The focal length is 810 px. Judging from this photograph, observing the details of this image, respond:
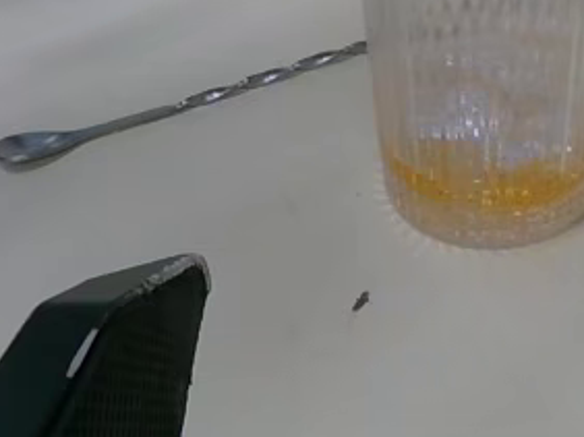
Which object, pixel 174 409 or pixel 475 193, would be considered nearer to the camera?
pixel 174 409

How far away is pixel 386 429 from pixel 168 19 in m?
0.217

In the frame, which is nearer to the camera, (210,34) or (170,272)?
(170,272)

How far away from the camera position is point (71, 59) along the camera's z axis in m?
0.338

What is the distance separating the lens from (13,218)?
0.900ft

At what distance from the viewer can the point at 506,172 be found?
0.216 meters

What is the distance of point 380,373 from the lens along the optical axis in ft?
0.691

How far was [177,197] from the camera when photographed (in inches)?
10.63

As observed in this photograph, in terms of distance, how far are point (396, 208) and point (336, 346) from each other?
0.176 feet

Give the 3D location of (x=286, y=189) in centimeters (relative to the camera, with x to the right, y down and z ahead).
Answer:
(-0.1, -1.0, 26.6)

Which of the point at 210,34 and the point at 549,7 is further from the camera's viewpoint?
the point at 210,34

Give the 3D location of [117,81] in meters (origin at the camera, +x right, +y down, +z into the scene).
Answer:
(-0.066, -0.052, 0.322)

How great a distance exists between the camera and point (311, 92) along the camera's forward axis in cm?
30.0

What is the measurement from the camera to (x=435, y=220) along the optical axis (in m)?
0.237

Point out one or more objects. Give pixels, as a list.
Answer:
- glass (493, 38)

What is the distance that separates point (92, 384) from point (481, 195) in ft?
0.554

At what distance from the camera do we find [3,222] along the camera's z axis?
0.897ft

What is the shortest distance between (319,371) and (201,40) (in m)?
0.170
